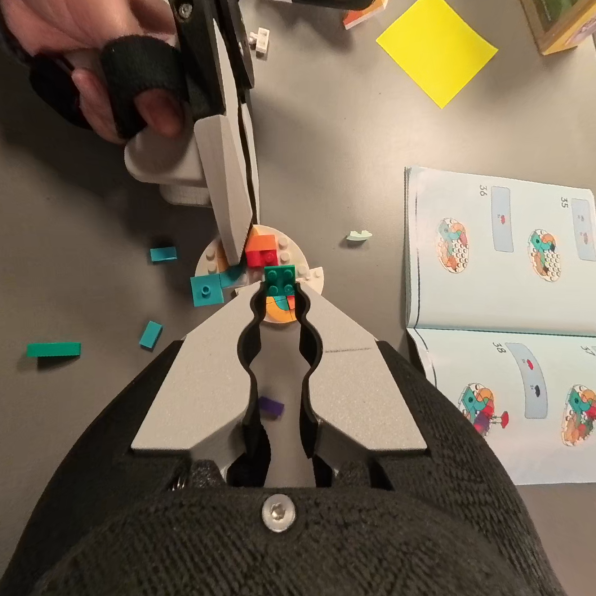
Quick one: depth of point column 159, row 210? (Unit: meters) Answer in JSON.
Answer: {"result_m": 0.195}
Looking at this photo, what's the depth of point column 98, row 169? (Unit: meters) Answer in JSON.
Answer: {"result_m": 0.191}
Give me the range from the camera to point column 114, row 211. (Unit: meters) Answer in JSON.
Answer: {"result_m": 0.189}
Of point column 249, row 218 and point column 172, row 563, which lies nearer to the camera? Answer in JSON.
Answer: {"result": "point column 172, row 563"}
Please tell me whether point column 200, row 21 or point column 288, row 364 is farther from the camera. Answer in JSON.
Answer: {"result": "point column 288, row 364"}
Taking depth into account, what's the distance between point column 98, row 169 and point column 114, row 211? (Unit: meters) Answer in JSON.
Answer: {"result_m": 0.030}
Point column 172, row 563 from point column 200, row 21, distance? (Unit: meters) Answer in JSON.
Answer: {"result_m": 0.165}
